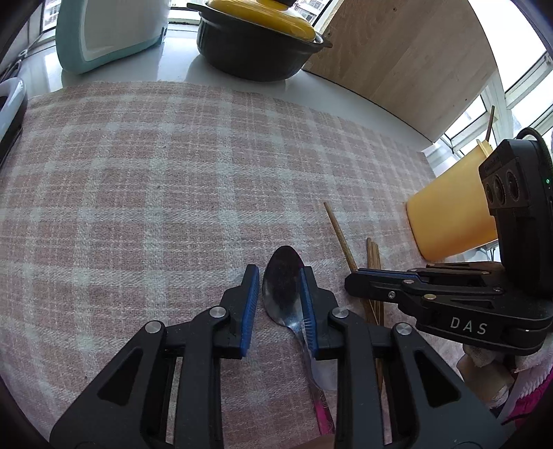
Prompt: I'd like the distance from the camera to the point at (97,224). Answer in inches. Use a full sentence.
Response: Seen from the camera, the point at (97,224) lies at a depth of 3.7 inches.

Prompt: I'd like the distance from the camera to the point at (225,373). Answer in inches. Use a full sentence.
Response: Seen from the camera, the point at (225,373) lies at a depth of 3.7 inches.

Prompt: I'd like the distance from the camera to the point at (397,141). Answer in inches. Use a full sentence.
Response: Seen from the camera, the point at (397,141) lies at a depth of 13.4 inches.

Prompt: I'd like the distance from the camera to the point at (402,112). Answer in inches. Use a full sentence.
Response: Seen from the camera, the point at (402,112) lies at a depth of 16.7 inches.

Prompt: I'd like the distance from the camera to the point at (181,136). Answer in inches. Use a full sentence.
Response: Seen from the camera, the point at (181,136) lies at a depth of 5.7 inches.

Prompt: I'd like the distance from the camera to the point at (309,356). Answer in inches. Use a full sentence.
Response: Seen from the camera, the point at (309,356) lies at a depth of 4.7 inches.

